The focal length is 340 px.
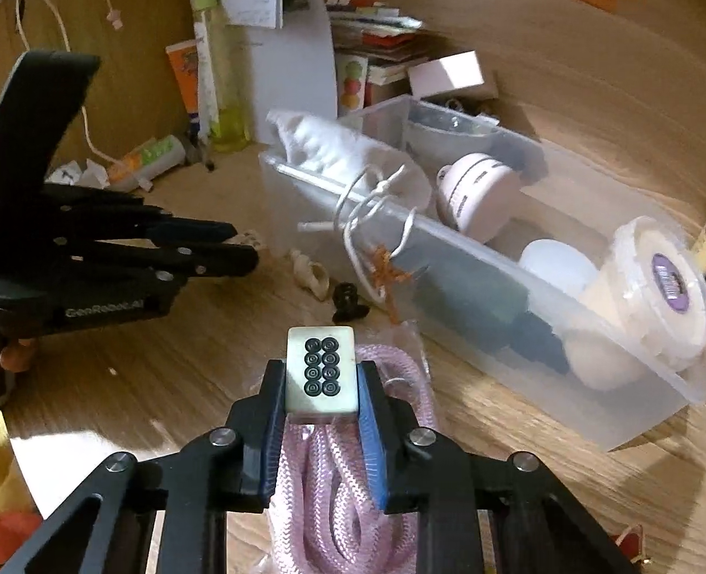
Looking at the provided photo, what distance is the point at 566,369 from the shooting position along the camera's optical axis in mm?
132

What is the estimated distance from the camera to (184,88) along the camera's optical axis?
34.5 centimetres

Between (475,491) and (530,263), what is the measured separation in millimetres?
157

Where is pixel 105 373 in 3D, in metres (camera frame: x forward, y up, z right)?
(0.163, -0.053, -0.148)

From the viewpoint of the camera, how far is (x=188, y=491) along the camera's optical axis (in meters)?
0.055

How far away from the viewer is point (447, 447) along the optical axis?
75 mm

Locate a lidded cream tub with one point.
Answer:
(657, 285)

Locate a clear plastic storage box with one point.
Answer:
(601, 413)

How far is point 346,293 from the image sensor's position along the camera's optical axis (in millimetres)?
196

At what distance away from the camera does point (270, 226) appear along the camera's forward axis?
25.8 cm

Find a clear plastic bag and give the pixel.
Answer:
(351,508)

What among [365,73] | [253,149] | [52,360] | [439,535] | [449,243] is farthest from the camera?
[253,149]

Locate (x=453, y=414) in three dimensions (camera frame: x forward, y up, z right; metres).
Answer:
(0.159, -0.063, 0.051)

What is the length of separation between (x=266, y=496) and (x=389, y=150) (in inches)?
6.58

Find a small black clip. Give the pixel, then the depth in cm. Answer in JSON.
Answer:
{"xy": [347, 302], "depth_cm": 19.4}

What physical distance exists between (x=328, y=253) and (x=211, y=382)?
0.323 feet

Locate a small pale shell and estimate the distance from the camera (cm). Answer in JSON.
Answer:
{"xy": [310, 274], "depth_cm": 20.8}

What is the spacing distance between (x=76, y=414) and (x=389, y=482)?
0.616 ft

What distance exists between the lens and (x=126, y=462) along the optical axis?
5.9 cm

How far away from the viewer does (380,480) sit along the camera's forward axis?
0.070 m

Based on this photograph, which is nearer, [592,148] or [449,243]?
[449,243]

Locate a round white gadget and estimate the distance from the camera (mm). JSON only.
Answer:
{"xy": [476, 191], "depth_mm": 196}

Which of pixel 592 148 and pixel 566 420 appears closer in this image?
pixel 566 420
